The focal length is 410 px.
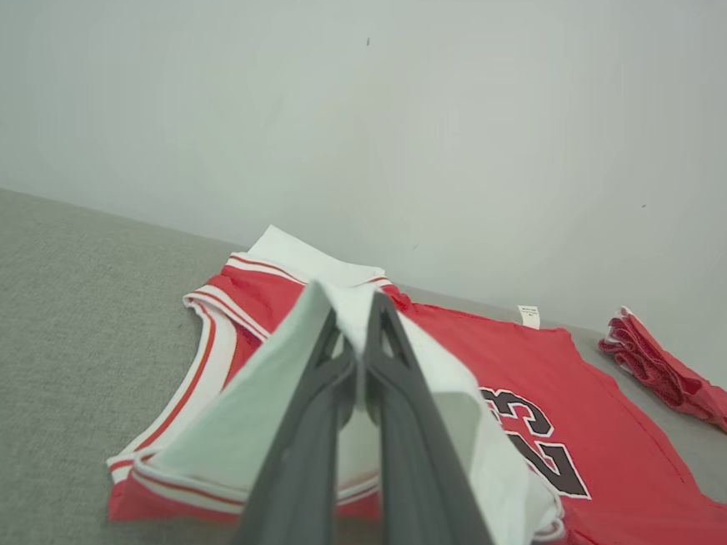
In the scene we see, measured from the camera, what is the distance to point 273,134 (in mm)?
523

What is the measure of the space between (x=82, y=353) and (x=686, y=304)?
102.2 cm

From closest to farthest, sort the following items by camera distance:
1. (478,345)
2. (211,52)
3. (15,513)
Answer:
(15,513) < (478,345) < (211,52)

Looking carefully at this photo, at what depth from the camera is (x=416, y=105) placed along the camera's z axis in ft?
1.801

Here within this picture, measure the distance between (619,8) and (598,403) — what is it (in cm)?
52.6

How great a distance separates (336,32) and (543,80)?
0.967 ft

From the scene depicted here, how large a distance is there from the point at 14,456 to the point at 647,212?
858 millimetres

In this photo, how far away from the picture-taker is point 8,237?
0.891 ft

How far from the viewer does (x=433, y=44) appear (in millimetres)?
522

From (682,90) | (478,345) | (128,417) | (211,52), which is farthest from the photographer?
(682,90)

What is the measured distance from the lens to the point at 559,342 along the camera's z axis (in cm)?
46.1

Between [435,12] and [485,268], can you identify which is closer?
[435,12]

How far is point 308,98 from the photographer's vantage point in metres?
0.516

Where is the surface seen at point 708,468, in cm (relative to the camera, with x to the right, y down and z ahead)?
(31.7, 18.0, 35.0)

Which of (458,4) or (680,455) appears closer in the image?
(680,455)

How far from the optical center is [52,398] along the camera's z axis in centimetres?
17.7

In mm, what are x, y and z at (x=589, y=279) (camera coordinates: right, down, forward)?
(413, 13, 742)

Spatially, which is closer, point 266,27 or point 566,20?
point 266,27

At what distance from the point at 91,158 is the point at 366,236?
0.371m

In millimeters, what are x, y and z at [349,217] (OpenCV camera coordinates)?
(-21, -81, 593)

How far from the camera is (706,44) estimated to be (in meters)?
0.588

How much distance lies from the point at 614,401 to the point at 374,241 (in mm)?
370

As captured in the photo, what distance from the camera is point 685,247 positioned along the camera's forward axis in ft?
2.463
